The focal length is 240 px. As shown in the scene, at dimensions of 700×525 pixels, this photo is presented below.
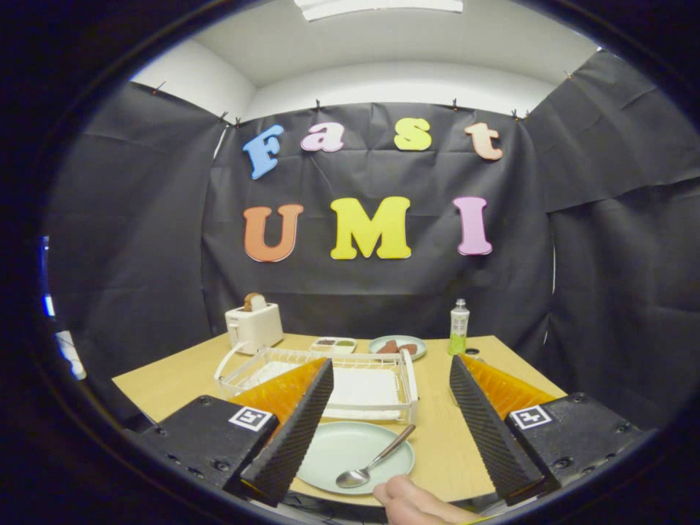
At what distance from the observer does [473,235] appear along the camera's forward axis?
931mm

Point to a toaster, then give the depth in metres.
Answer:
(254,327), 0.673 metres

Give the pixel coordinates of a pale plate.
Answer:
(350,448)

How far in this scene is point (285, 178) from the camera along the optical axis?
1063mm

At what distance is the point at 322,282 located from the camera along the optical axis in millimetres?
1029

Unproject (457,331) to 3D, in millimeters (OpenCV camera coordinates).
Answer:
(336, 255, 665)

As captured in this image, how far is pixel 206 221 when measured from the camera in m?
1.042

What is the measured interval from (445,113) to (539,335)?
1471 mm

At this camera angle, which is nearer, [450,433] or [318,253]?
[450,433]

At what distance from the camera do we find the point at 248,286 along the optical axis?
3.420 feet

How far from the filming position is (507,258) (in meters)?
0.905

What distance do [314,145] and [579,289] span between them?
1463 millimetres

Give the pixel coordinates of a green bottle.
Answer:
(459, 328)

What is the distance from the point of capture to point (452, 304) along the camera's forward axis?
939 millimetres

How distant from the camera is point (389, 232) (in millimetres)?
1004

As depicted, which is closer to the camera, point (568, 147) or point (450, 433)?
point (450, 433)

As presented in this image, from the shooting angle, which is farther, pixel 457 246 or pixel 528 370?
pixel 457 246

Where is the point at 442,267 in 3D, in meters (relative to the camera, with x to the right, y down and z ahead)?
(0.394, 0.022, 0.948)

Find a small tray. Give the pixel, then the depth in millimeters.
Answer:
[333,344], 806 millimeters

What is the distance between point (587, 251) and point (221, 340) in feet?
4.942

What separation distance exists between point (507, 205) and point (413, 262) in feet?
1.881

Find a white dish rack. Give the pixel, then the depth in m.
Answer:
(367, 387), 0.484 m
